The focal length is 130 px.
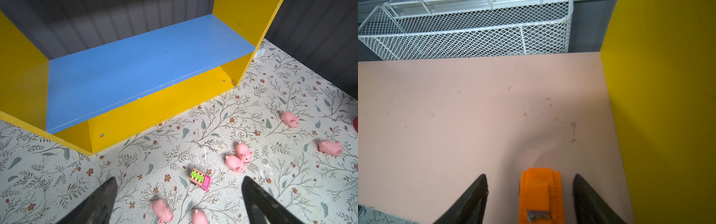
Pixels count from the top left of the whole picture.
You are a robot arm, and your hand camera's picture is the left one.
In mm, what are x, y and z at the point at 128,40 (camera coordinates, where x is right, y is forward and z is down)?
(-143, 349, -187)

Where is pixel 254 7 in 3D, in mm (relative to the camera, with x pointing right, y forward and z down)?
(179, 297, -230)

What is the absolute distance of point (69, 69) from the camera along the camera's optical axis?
0.295 metres

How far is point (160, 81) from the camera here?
275 millimetres

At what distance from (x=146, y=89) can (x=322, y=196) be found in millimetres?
458

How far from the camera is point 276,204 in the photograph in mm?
68

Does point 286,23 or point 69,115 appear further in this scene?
point 286,23

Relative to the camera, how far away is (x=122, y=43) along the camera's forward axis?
1.125 feet

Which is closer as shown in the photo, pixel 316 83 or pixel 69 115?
pixel 69 115

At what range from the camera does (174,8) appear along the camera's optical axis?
484 mm

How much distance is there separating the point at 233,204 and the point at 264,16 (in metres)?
0.404

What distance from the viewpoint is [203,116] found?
1.295 ft

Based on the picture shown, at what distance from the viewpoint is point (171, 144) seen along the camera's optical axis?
0.351m

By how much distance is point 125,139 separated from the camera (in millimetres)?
360

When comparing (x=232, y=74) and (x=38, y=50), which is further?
(x=232, y=74)

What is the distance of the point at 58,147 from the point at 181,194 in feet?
1.172

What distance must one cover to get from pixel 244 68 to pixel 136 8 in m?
0.406
